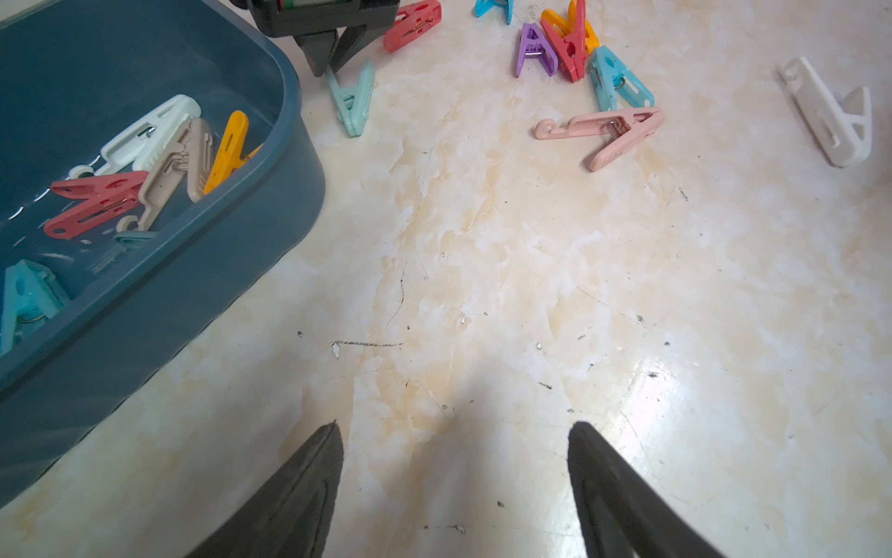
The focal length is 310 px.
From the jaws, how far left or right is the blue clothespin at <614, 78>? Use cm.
11.4 centimetres to the right
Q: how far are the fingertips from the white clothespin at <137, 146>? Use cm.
25.2 centimetres
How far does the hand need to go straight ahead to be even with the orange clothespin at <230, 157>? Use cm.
12.2 centimetres
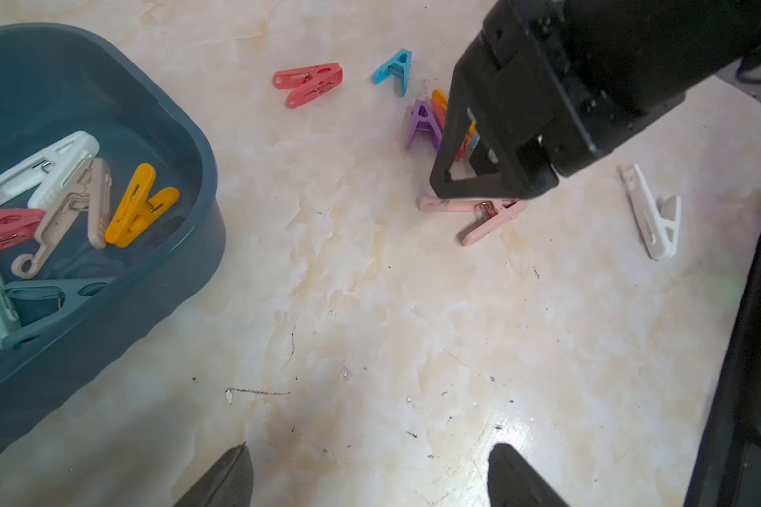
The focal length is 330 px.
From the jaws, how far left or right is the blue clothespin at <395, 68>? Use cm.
2.9 centimetres to the right
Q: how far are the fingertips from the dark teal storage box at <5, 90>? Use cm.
27.0 centimetres
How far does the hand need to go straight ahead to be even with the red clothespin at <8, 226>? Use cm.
11.9 centimetres
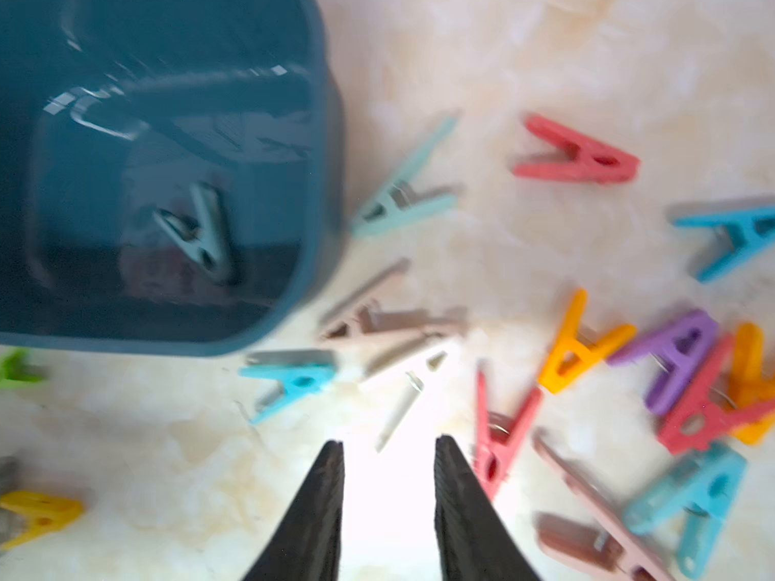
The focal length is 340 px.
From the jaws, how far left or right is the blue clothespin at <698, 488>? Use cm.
13.8 centimetres to the right
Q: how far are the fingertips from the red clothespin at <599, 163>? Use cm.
16.5 centimetres
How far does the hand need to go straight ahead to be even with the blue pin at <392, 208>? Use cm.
11.6 centimetres
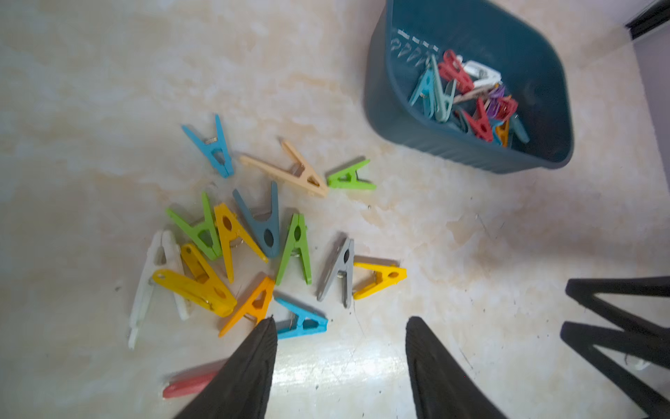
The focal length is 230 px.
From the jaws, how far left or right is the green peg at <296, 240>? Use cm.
3.3 centimetres to the left
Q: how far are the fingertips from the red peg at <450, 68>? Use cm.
31.5 centimetres
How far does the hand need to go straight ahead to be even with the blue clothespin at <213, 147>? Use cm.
12.4 centimetres
